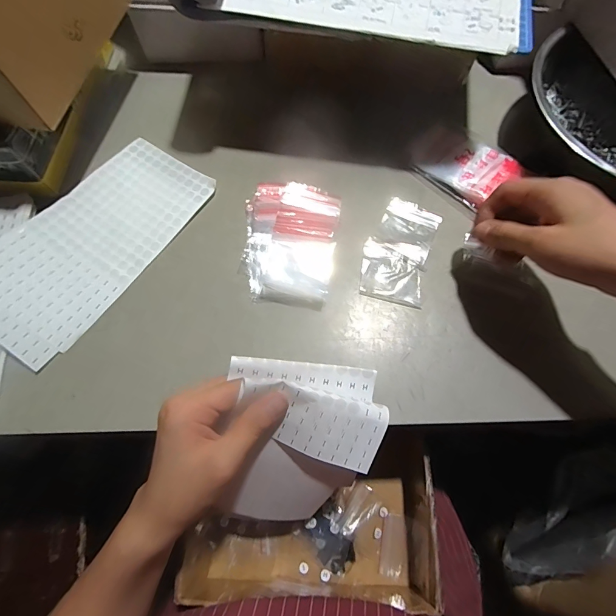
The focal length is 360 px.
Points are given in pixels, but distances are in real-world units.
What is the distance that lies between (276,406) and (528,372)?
0.248 m

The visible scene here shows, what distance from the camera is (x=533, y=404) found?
315 mm

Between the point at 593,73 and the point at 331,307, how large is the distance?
443mm

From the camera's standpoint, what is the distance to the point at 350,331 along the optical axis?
0.347 metres

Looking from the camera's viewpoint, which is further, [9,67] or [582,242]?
[9,67]

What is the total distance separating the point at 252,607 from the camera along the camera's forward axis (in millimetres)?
292

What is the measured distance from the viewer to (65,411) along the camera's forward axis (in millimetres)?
324

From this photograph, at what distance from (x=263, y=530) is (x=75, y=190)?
0.445 m

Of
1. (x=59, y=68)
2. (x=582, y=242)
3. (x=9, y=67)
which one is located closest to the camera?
(x=582, y=242)

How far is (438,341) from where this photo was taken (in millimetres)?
340

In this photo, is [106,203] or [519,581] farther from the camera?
[519,581]

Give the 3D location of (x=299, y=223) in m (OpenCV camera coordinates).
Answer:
(-0.009, -0.086, 0.367)

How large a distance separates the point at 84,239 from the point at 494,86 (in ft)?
1.734

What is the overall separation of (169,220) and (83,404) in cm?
20.1

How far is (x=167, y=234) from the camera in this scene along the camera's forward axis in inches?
15.14

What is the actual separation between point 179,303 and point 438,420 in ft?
0.879

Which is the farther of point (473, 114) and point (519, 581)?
point (519, 581)

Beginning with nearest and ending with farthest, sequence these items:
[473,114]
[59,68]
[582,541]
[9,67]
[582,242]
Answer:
[582,242] < [9,67] < [59,68] < [473,114] < [582,541]

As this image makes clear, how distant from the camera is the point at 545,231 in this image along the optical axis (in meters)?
0.263

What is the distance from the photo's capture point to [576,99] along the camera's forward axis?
423 millimetres

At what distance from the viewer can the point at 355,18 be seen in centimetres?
32.2

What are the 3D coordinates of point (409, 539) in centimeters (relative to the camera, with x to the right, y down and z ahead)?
(11.3, 25.8, 40.0)

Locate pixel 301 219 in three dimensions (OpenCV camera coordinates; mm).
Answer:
(-7, -92, 368)
